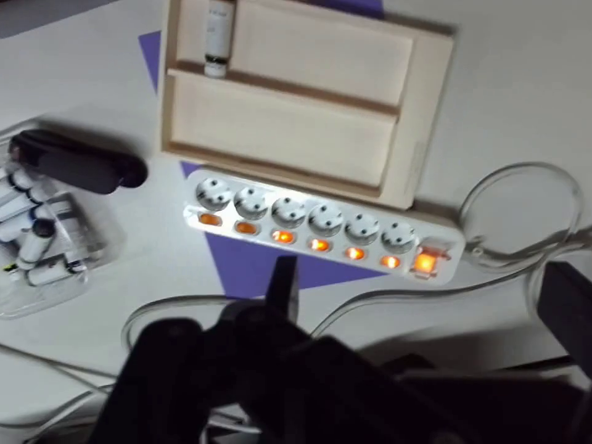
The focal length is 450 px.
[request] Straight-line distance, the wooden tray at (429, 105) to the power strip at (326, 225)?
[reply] Approx. 17.3 cm
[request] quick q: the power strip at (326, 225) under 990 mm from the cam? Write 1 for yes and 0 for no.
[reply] 1
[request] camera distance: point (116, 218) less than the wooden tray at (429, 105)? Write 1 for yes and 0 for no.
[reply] 0
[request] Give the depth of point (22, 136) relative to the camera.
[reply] Approx. 52.1 cm
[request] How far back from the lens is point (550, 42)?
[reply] Approx. 44.4 cm
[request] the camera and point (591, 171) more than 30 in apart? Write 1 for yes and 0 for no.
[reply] 0
